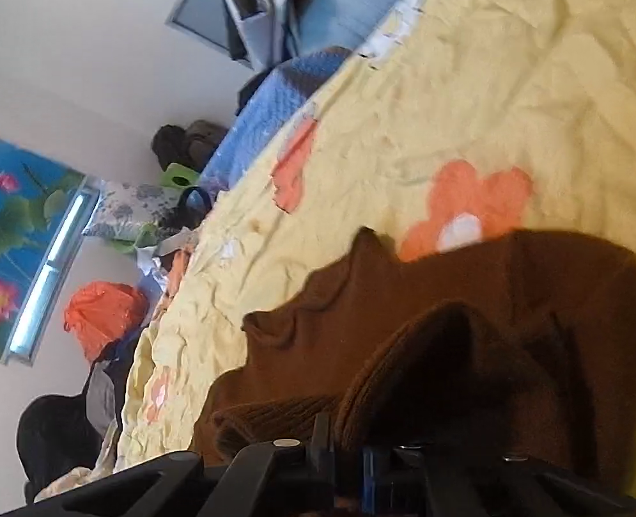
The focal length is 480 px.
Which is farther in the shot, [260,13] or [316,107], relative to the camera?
[260,13]

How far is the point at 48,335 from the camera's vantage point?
7.454 feet

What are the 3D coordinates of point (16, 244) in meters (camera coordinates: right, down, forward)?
(-1.729, -0.128, 2.341)

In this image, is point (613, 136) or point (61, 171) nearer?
point (613, 136)

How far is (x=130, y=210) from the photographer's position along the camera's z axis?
2591mm

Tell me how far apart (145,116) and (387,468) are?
3.291 meters

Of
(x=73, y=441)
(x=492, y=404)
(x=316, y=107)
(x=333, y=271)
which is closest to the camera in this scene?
(x=492, y=404)

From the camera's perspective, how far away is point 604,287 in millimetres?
126

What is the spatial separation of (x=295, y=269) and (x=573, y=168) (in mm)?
247

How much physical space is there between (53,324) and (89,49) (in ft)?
5.499

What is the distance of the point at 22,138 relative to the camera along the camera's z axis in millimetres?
2586

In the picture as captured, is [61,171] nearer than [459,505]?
No

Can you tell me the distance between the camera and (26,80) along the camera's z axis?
106.75 inches

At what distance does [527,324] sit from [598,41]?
143 millimetres

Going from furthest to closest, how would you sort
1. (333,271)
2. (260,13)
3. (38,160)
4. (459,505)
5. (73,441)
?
(38,160) > (260,13) > (73,441) > (333,271) > (459,505)

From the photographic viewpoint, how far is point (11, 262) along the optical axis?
2.290 meters

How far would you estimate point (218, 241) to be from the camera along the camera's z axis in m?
0.675

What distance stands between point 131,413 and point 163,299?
8.84 inches

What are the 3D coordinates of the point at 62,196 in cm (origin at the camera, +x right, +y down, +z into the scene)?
(-155.6, -41.3, 260.1)

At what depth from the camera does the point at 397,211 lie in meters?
0.277

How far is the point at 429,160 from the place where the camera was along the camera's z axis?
0.876 ft

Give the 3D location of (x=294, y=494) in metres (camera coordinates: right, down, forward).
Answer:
(-0.005, 0.047, 0.088)

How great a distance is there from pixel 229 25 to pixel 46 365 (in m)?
1.963
